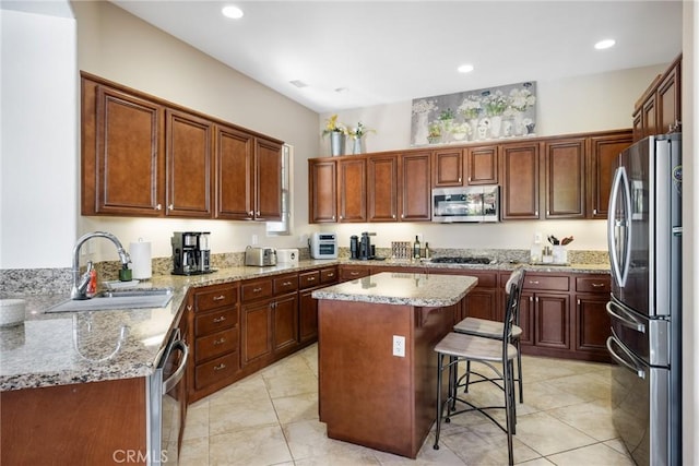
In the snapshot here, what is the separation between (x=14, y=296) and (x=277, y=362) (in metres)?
2.21

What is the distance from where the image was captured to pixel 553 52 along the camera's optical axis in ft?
12.1

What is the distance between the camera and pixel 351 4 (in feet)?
9.43

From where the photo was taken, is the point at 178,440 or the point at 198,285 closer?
the point at 178,440

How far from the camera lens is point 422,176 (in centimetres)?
469

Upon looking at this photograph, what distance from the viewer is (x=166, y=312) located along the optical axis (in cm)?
181

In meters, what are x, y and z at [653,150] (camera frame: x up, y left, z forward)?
(0.42, -1.53, 1.92)

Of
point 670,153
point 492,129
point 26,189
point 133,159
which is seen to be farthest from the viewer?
point 492,129

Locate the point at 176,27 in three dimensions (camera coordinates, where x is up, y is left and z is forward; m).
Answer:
(1.74, 1.47, 3.22)

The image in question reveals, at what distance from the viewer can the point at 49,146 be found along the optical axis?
7.52 feet

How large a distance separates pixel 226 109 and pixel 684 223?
3825mm

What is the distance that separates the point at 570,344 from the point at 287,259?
3.06 metres

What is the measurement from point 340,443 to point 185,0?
3.27m

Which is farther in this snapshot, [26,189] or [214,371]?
[214,371]

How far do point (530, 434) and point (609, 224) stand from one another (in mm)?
1447

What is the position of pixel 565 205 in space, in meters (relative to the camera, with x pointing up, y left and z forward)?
(0.29, -2.30, 4.06)

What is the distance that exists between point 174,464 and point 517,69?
14.6ft

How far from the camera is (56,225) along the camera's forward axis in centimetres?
231

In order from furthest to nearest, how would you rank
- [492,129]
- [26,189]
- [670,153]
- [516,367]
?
[492,129] → [516,367] → [26,189] → [670,153]

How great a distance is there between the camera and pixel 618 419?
7.75ft

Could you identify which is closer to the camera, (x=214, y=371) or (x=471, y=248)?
(x=214, y=371)

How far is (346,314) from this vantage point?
91.1 inches

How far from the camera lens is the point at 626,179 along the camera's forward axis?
2.21 meters
